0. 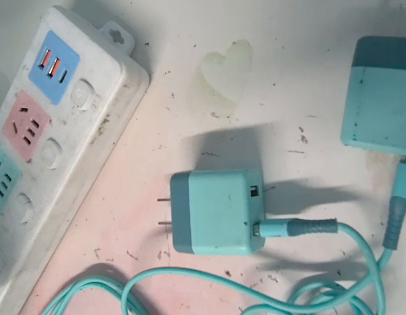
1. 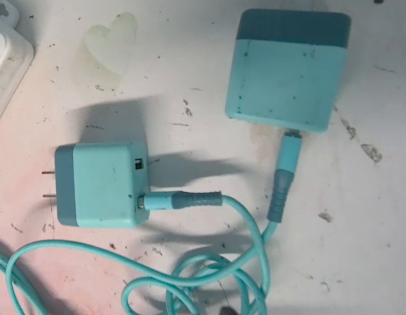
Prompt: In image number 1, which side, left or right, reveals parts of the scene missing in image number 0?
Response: Right.

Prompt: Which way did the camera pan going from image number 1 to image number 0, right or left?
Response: Left.

